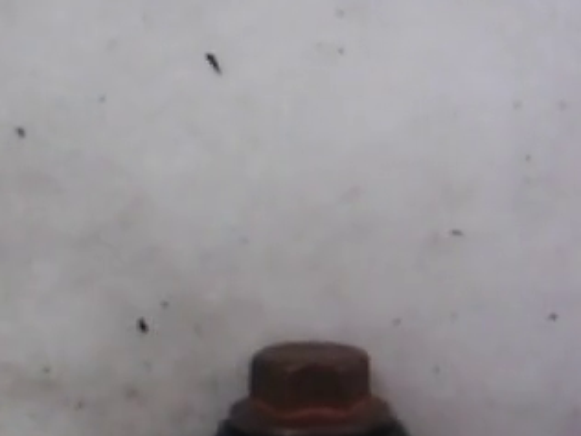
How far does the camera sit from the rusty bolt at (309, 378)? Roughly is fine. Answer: about 11 centimetres
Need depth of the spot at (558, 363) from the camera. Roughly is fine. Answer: about 13 centimetres
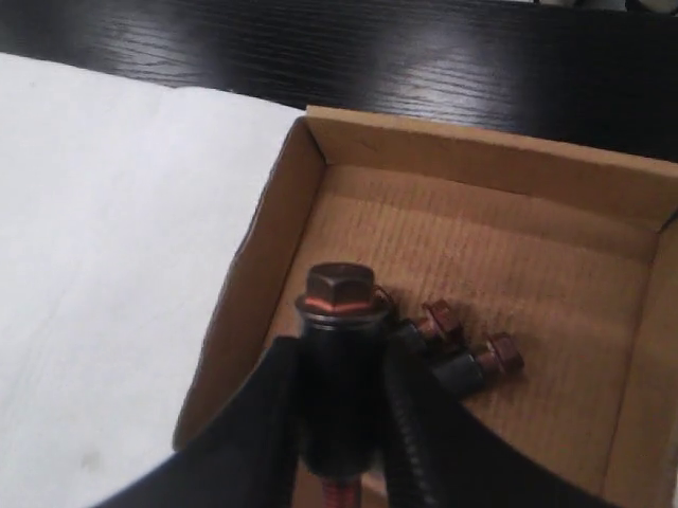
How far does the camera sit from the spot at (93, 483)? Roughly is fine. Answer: about 25 centimetres
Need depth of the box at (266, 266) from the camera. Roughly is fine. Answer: about 23 centimetres
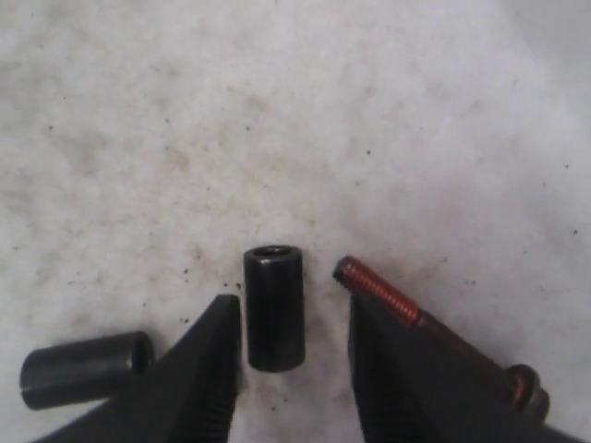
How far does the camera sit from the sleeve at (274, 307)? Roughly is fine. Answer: about 13 centimetres
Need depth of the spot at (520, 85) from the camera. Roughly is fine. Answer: about 14 centimetres
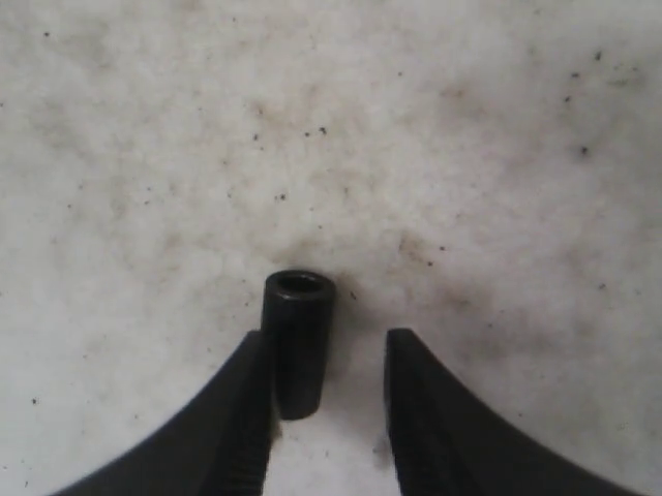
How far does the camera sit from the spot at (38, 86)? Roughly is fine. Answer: about 13 centimetres
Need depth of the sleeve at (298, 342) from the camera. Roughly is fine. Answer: about 12 centimetres
